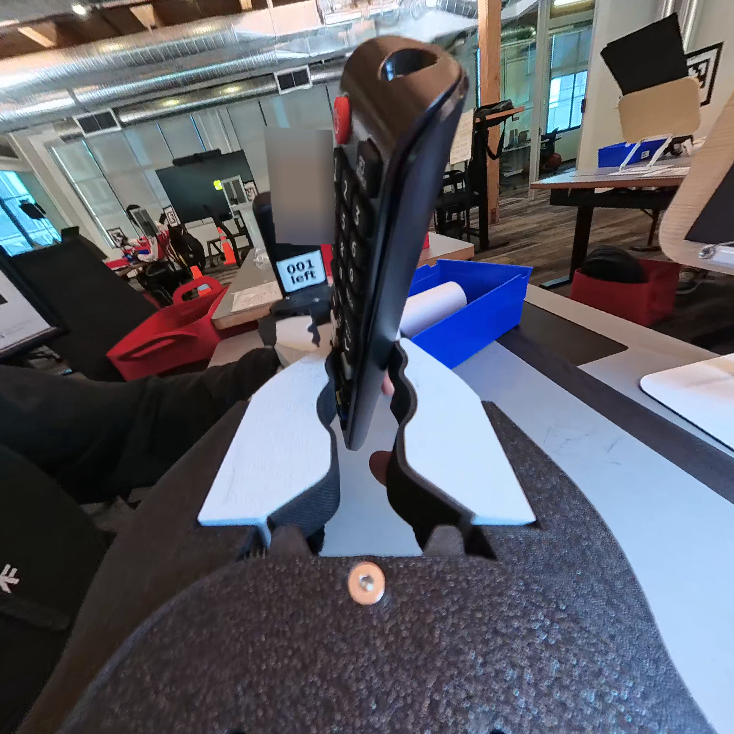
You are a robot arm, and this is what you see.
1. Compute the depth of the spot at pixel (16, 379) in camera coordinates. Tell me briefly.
About 329 mm.
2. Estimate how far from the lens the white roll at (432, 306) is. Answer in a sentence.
That's 571 mm.
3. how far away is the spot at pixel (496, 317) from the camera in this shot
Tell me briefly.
Somewhere near 507 mm.
